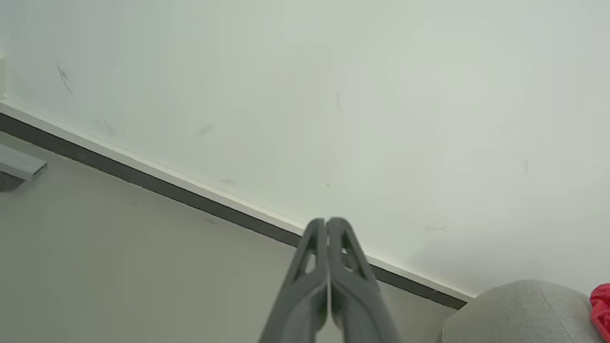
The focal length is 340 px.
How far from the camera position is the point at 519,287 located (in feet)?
1.879

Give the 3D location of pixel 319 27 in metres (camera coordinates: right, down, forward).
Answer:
(0.026, -0.237, 0.576)

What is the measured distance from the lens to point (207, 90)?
637 millimetres

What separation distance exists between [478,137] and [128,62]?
668mm

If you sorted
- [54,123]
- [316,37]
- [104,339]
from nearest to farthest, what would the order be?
[104,339] → [316,37] → [54,123]

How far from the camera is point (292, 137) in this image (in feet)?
2.225

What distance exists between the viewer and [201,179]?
2.414ft

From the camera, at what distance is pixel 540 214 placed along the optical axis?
0.742 m

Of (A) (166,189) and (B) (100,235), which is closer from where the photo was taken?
(B) (100,235)

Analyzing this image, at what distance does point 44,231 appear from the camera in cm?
56.8

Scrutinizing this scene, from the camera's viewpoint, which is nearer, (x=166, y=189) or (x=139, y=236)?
(x=139, y=236)

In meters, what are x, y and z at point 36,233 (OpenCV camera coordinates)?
(-0.449, 0.103, 0.559)

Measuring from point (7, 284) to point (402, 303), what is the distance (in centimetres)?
79.3

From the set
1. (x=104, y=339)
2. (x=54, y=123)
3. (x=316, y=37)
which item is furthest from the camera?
(x=54, y=123)

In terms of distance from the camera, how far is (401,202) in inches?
29.29

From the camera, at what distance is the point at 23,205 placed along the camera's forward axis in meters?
0.586

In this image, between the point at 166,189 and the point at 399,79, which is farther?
the point at 166,189

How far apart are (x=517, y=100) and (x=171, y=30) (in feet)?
2.061

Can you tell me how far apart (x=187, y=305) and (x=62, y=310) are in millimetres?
182

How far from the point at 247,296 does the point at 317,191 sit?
0.858 feet

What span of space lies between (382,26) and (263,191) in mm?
400

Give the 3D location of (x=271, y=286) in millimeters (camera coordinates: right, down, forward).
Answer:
(-70, 244, 696)

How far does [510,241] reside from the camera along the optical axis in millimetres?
788
